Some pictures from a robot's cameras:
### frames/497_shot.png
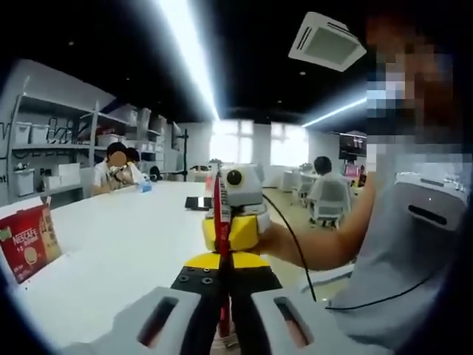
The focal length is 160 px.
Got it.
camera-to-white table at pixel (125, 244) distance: 403 millimetres
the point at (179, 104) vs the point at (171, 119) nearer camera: the point at (179, 104)
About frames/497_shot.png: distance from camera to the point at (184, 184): 1689 millimetres
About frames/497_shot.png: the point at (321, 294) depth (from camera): 329 millimetres
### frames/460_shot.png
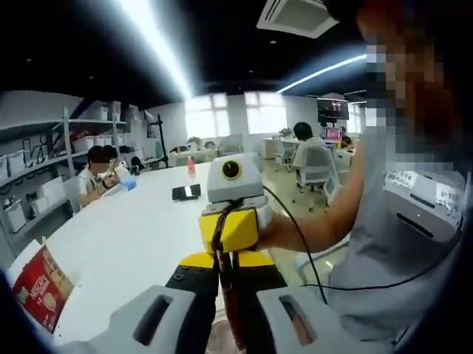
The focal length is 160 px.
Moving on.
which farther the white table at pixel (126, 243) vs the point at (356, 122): the point at (356, 122)
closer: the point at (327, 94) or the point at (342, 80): the point at (342, 80)
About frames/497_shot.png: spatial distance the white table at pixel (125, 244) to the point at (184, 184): 1309 millimetres
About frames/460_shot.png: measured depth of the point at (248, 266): 84 millimetres
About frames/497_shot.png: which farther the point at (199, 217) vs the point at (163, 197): the point at (163, 197)
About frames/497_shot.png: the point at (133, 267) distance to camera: 303 millimetres
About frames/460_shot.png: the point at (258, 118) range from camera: 4702 millimetres
